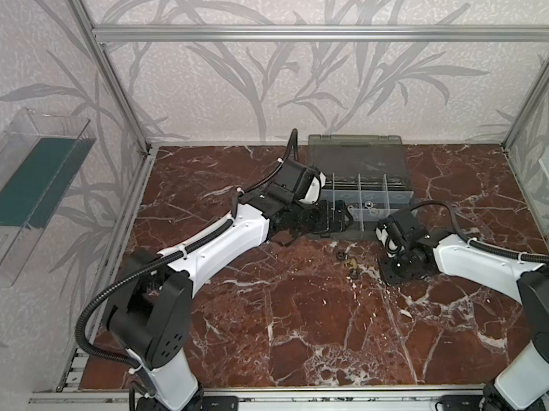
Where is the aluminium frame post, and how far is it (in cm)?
(532, 98), 111.4 cm
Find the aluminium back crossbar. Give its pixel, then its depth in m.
(532, 33), 0.969 m
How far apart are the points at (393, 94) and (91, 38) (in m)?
0.823
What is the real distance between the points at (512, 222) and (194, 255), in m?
0.905
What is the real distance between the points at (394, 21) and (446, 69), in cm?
21.8
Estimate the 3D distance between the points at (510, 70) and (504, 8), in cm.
19.9
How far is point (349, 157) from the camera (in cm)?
124.7
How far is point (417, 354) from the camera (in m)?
0.834
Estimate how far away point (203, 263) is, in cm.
50.5
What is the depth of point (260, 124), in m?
1.230
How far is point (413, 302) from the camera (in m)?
0.910
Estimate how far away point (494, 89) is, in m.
1.134
